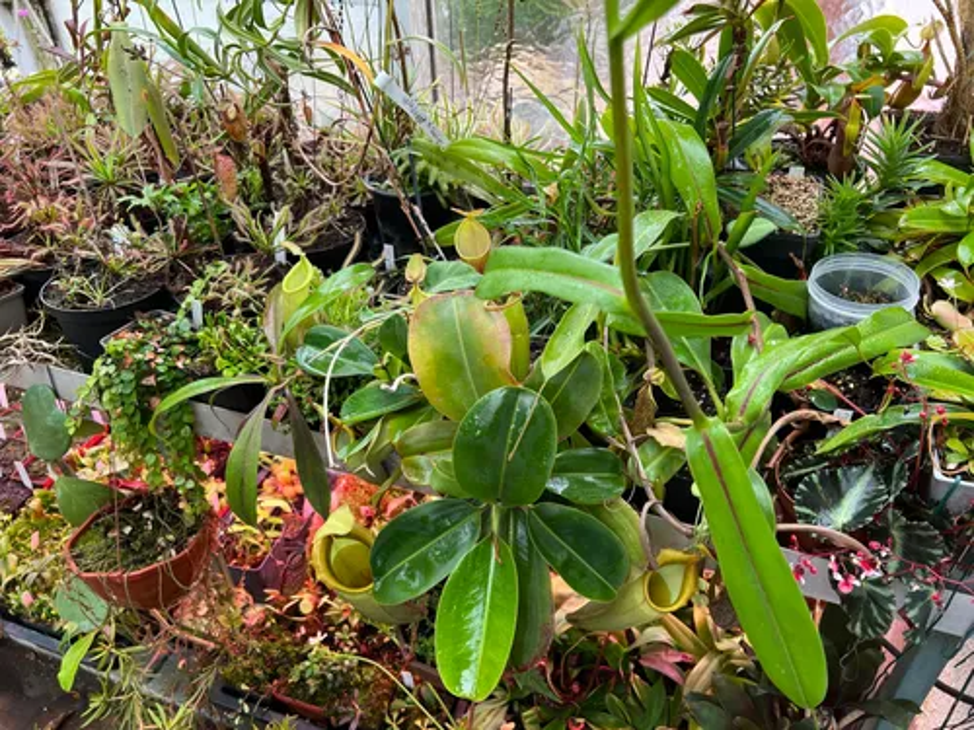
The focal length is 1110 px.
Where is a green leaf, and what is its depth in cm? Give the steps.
Location: (756, 569)
Edge pixels: (700, 429), (811, 707)
Size in the image = sqrt((811 - 700)^2 + (707 - 429)^2) = 299 px
Real size ≈ 22.0 cm
Depth = focal length * real size / size in the image = 1110 * 22.0 / 299 = 81.7 cm
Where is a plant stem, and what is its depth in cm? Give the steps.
Location: (630, 234)
Edge pixels: (606, 0), (696, 425)
Size in the image = sqrt((696 - 606)^2 + (425 - 0)^2) = 434 px
Real size ≈ 28.5 cm
Depth = focal length * real size / size in the image = 1110 * 28.5 / 434 = 72.9 cm
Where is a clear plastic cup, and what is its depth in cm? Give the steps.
Location: (858, 285)
Edge pixels: (809, 296), (918, 279)
Size in the image = sqrt((918 - 809)^2 + (296 - 279)^2) = 110 px
Real size ≈ 11.6 cm
Depth = focal length * real size / size in the image = 1110 * 11.6 / 110 = 117.1 cm
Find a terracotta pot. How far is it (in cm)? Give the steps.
Location: (149, 577)
Edge pixels: (74, 575), (205, 565)
Size in the image = sqrt((205 - 74)^2 + (575 - 565)^2) = 131 px
Real size ≈ 16.1 cm
Depth = focal length * real size / size in the image = 1110 * 16.1 / 131 = 136.4 cm
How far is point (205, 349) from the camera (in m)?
1.20
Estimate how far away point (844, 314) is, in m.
1.09
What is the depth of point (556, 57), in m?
1.68
